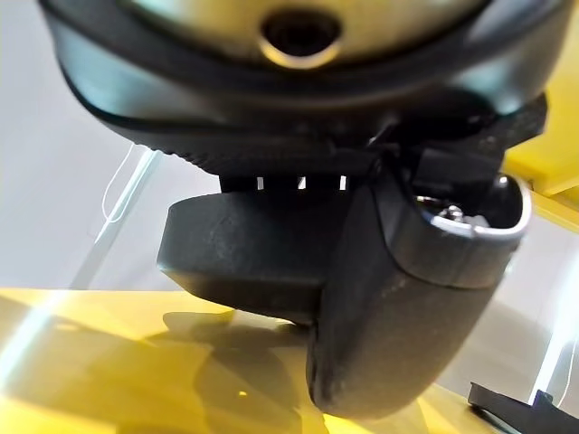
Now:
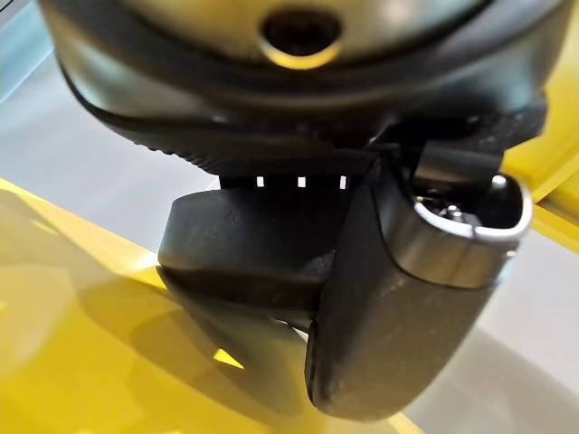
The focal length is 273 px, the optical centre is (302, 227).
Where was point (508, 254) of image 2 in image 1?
on the gripper
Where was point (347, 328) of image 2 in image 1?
on the gripper
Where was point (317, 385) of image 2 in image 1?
on the gripper
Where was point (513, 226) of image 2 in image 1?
on the gripper
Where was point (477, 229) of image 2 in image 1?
on the gripper
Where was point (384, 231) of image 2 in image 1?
on the gripper
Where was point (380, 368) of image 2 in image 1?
on the gripper
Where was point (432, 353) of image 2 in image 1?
on the gripper
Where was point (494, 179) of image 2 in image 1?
on the gripper
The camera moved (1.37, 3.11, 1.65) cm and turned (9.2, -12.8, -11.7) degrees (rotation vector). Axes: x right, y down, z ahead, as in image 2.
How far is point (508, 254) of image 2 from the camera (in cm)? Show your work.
Match in image 1: it moves with the camera, so can't triangulate
Depth ≈ 5.5 cm
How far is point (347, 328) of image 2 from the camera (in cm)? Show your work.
Match in image 1: it moves with the camera, so can't triangulate
Depth ≈ 6.7 cm
